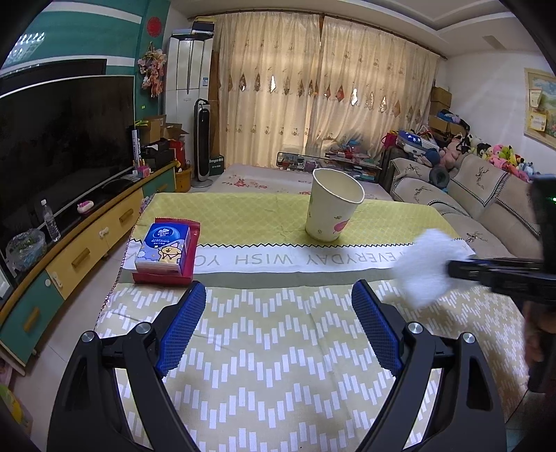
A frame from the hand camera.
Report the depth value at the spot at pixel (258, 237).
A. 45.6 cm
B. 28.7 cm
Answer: B
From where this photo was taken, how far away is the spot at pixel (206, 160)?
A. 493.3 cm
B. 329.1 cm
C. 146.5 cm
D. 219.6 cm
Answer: D
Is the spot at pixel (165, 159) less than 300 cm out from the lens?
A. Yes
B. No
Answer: A
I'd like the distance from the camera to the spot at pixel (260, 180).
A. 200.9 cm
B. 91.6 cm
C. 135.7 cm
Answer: A
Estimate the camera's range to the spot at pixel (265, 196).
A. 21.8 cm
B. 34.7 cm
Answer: B
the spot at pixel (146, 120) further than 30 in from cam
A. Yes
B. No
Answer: A
